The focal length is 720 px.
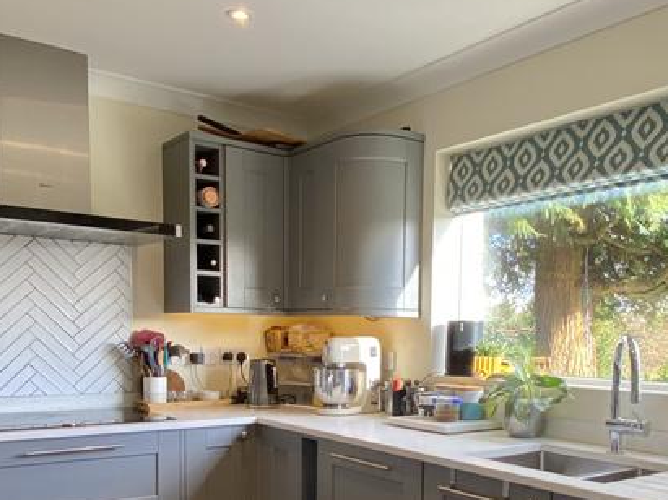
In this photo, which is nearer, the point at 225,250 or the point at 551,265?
the point at 551,265

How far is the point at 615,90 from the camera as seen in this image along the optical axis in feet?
8.34

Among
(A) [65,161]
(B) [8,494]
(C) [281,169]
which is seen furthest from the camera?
(C) [281,169]

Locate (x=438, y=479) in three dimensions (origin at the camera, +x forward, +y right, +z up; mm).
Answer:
(2105, 320, -707)

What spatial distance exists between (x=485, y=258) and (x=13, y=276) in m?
2.04

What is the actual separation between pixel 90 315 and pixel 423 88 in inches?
71.7

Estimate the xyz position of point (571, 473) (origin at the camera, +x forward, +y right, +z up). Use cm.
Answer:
(221, 78, -73)

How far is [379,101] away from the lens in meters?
3.68

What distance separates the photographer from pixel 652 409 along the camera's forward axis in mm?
2250

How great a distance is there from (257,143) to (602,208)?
67.9 inches

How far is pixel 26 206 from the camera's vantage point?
2999 mm

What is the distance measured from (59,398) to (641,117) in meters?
2.63

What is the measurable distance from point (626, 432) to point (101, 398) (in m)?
2.34

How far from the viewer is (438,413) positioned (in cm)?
271

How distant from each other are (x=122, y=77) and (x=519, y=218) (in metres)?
1.90

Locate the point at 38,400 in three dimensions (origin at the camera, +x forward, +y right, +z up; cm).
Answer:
(318, -129, -68)

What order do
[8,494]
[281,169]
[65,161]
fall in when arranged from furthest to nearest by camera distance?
[281,169] → [65,161] → [8,494]

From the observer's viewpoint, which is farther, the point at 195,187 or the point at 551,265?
the point at 195,187

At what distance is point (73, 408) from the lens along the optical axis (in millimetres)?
3252

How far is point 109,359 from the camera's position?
341cm

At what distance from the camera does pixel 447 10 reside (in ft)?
8.94

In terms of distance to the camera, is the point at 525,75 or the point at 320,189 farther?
the point at 320,189

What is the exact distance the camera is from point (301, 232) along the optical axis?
3.63 meters
